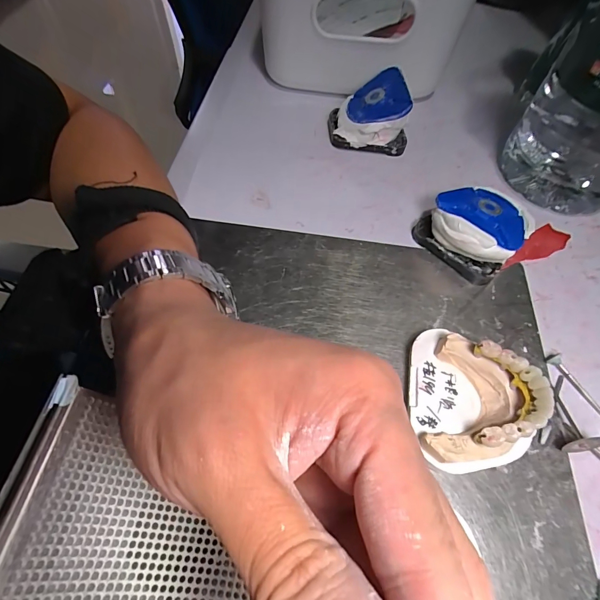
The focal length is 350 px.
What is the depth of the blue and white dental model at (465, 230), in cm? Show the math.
Opposite edges: (435, 198), (513, 255)
True span ≈ 7.2 cm
Apparent span = √((513 − 435)² + (255 − 198)²) = 97 px
Depth = focal length × true span ÷ apparent span = 350 × 7.2 ÷ 97 = 26.0 cm
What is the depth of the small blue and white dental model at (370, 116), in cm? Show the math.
Opposite edges: (390, 66), (391, 156)
True span ≈ 8.1 cm
Apparent span = √((391 − 390)² + (156 − 66)²) = 90 px
Depth = focal length × true span ÷ apparent span = 350 × 8.1 ÷ 90 = 31.5 cm
